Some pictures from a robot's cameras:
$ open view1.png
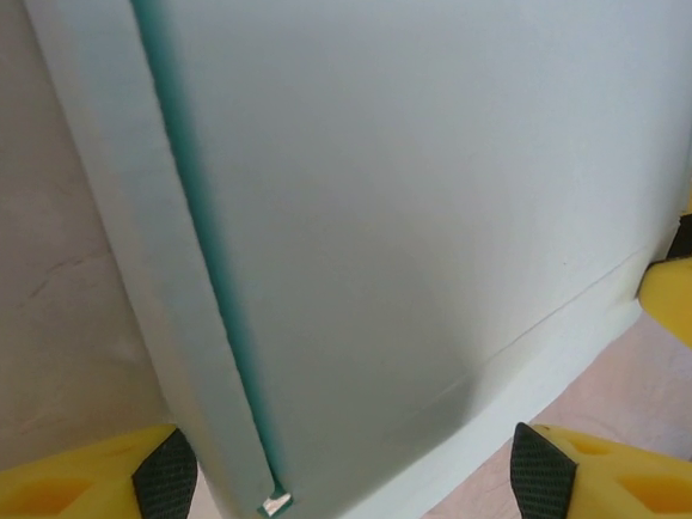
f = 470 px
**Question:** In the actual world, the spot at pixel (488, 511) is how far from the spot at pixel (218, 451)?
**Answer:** Around 162 mm

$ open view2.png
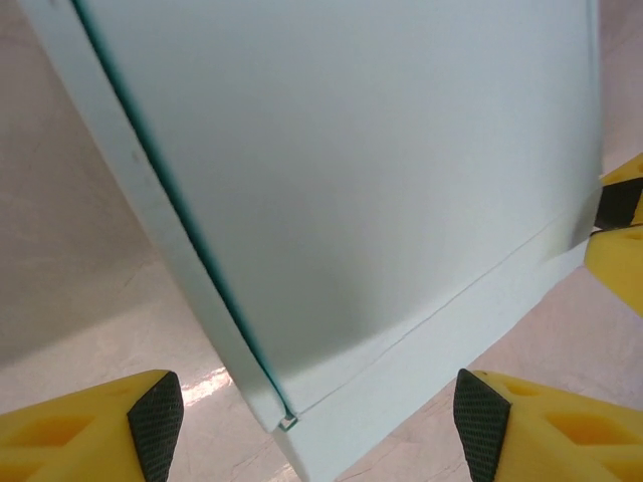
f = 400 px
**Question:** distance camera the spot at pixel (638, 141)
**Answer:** Around 247 mm

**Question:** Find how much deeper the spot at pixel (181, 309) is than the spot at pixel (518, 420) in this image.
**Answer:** Around 54 mm

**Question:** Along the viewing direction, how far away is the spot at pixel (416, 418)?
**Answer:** Around 184 mm

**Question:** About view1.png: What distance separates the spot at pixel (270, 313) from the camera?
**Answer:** Around 74 mm

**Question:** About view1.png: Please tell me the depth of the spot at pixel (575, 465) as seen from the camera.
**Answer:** Around 69 mm

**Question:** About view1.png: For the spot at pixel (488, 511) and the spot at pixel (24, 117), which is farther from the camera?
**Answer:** The spot at pixel (488, 511)

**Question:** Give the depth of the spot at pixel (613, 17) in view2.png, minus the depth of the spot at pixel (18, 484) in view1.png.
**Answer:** 142 mm

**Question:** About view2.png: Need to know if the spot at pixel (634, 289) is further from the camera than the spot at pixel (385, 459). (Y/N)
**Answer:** N

